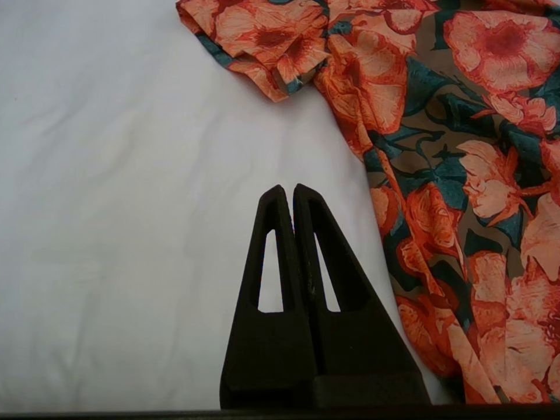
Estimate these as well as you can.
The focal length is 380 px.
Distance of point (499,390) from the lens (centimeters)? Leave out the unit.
22.5

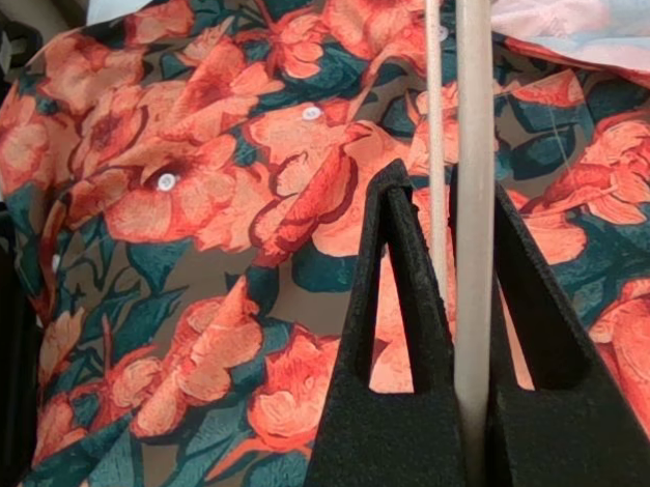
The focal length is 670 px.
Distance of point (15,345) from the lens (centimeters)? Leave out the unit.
51.1

